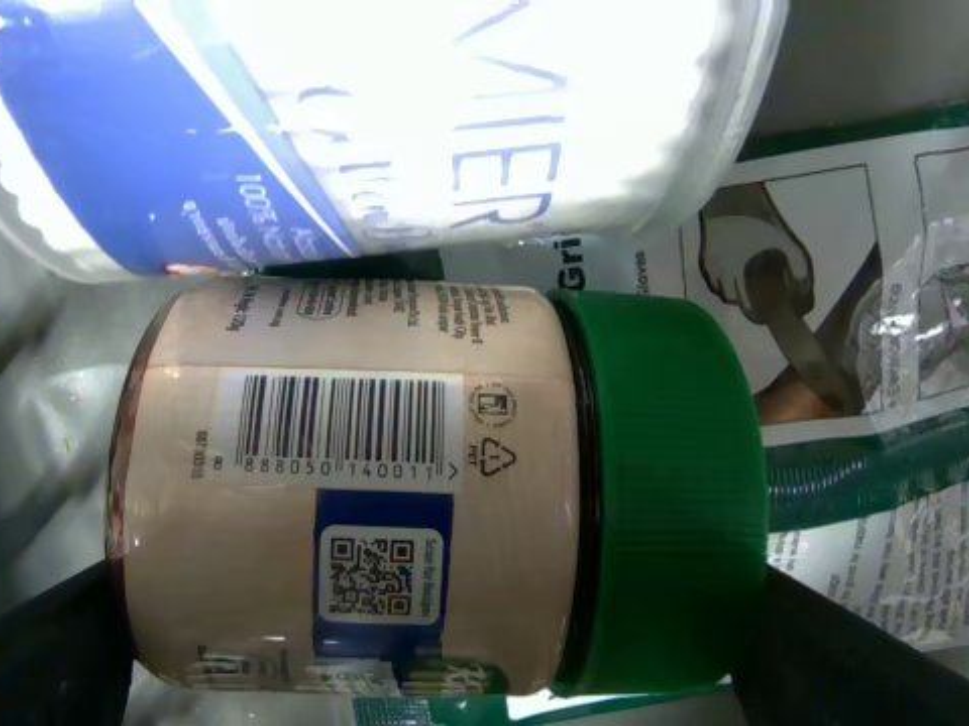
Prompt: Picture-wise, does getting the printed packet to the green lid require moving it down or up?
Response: Down.

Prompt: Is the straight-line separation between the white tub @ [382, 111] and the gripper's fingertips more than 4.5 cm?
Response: Yep.

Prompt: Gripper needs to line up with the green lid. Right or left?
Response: Right.

